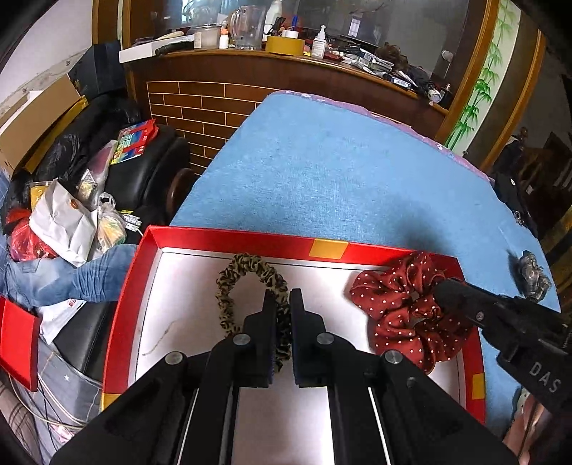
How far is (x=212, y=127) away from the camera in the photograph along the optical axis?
678 millimetres

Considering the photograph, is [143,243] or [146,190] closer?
[143,243]

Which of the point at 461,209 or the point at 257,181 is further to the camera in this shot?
the point at 461,209

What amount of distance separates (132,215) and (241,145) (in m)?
0.518

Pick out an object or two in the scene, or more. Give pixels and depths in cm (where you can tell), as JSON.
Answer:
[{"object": "leopard-print scrunchie", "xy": [235, 275], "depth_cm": 14.1}, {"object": "blue cloth-covered table", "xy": [340, 171], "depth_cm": 25.4}, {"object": "dark scrunchie", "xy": [534, 275]}, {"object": "red-rimmed box", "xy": [250, 237], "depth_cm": 14.1}, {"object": "cluttered wooden counter", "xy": [286, 64], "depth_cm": 46.2}]

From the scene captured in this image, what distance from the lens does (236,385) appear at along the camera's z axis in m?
0.061

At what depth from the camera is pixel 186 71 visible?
1.684 ft

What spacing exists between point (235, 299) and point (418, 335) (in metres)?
0.122

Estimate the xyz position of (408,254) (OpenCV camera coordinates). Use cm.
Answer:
(9.6, 1.2, 15.1)

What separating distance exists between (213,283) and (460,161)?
2.041 feet

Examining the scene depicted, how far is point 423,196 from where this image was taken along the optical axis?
0.263 meters

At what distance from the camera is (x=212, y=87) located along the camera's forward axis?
21.71 inches

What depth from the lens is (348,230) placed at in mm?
202

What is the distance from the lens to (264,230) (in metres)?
0.187

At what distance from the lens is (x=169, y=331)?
4.58 inches

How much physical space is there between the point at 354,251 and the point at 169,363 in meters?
0.132

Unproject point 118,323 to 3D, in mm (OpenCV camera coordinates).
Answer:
(-93, 47, 91)

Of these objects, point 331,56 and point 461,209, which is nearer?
point 461,209
